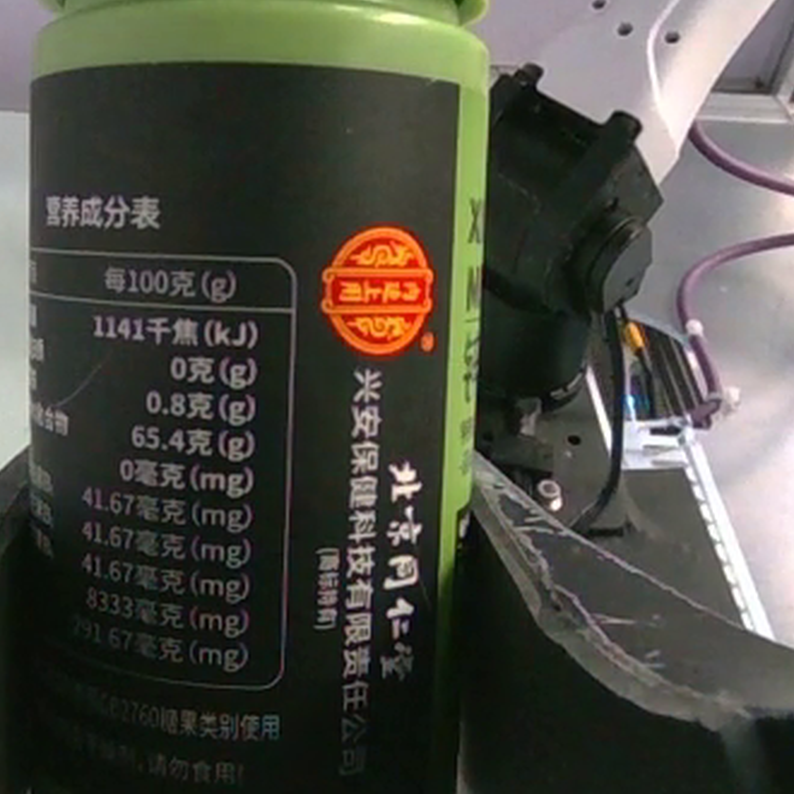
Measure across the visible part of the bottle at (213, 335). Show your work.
True size ≈ 4.6 cm
Endpoints: (33, 333), (478, 339)
Size in pixels = √((478 − 33)² + (339 − 333)²) = 445 px
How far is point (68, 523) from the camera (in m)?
0.10
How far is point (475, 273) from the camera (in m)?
0.11
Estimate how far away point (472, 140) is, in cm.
10.7
